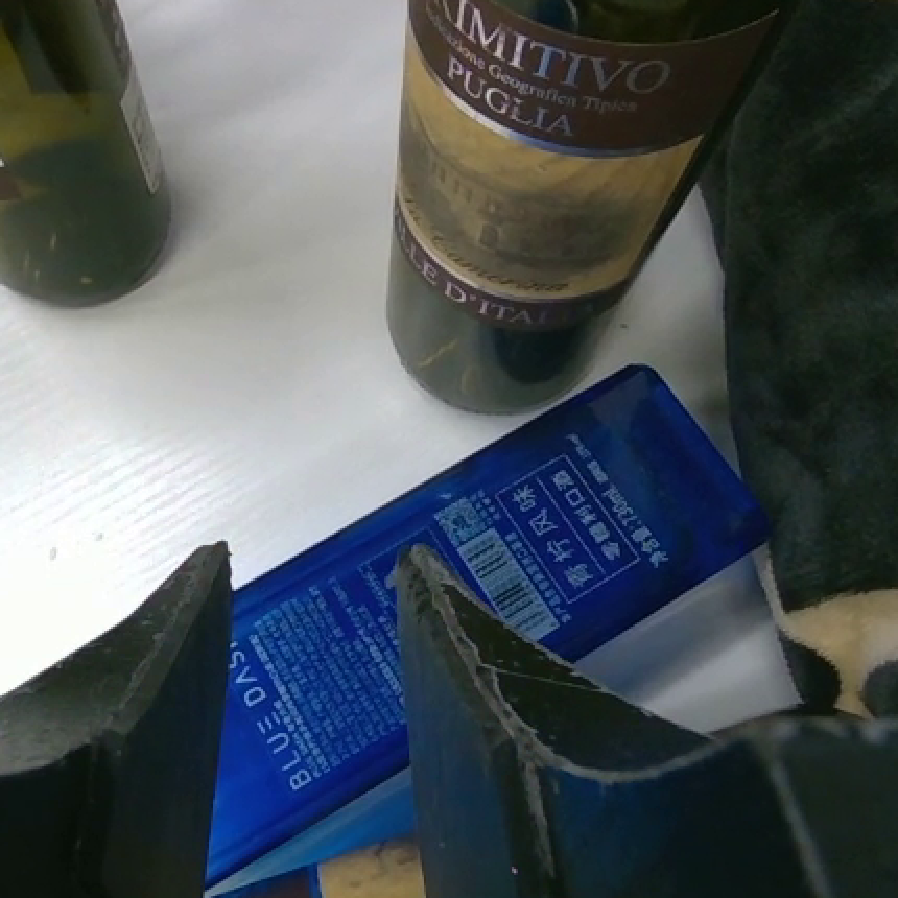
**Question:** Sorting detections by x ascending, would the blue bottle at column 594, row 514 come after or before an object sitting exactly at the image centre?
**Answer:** after

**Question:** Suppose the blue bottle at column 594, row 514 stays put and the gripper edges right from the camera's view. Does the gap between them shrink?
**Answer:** yes

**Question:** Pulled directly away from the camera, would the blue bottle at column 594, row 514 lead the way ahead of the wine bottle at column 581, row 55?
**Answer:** yes

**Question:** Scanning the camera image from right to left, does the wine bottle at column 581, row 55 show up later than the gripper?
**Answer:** no

